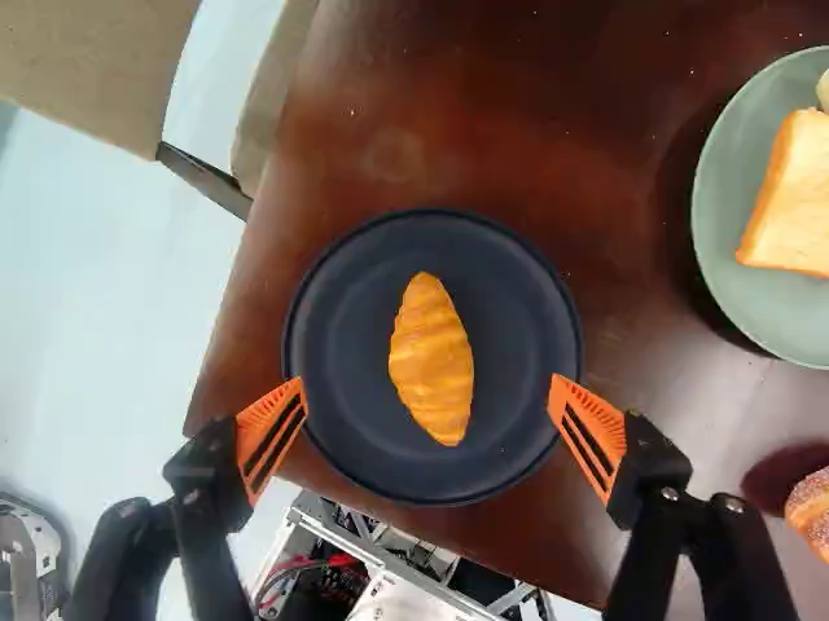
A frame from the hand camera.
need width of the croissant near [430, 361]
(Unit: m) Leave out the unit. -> 0.066
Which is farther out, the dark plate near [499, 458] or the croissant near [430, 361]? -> dark plate
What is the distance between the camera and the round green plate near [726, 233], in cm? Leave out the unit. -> 24.0
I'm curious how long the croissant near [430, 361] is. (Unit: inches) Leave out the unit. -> 5.1
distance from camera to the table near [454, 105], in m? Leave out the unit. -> 0.259
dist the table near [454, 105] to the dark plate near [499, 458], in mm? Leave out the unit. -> 306
